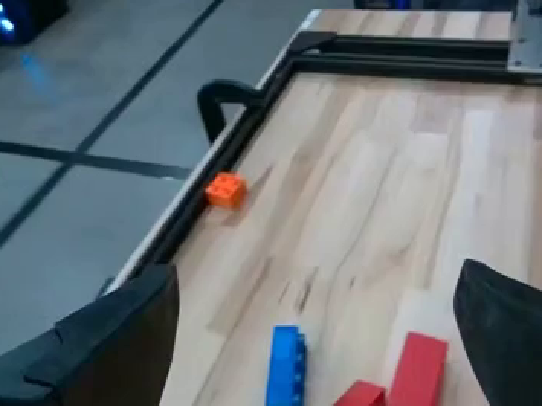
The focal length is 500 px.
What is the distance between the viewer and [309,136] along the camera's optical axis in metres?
0.608

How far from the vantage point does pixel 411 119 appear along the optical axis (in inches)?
23.51

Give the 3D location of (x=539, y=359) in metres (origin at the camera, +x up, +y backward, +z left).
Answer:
(-0.025, -0.077, -0.042)

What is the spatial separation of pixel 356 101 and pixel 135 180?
156.6cm

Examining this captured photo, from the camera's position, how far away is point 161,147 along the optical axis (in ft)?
7.200

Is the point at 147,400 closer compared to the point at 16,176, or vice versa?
the point at 147,400

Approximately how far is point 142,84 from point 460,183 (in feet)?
7.828

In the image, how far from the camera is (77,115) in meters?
2.534

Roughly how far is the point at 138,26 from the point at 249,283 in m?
3.106

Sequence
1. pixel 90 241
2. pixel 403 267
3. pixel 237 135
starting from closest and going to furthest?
pixel 403 267 < pixel 237 135 < pixel 90 241

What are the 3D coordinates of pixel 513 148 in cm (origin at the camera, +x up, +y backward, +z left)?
(5.8, -53.0, -26.0)

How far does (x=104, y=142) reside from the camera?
90.95 inches

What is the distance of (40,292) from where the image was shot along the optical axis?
170.8 cm

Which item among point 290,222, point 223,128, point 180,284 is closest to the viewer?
point 180,284

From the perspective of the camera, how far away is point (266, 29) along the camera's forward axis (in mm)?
2844

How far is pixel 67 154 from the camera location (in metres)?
2.290

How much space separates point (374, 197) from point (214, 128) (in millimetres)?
272

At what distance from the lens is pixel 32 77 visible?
2.948 metres

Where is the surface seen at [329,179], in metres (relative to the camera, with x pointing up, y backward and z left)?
(0.026, -0.549, -0.064)

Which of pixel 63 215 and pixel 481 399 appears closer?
pixel 481 399

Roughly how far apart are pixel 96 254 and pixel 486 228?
1.577 meters

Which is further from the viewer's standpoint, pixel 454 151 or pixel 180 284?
pixel 454 151

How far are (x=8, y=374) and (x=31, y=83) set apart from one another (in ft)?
10.646
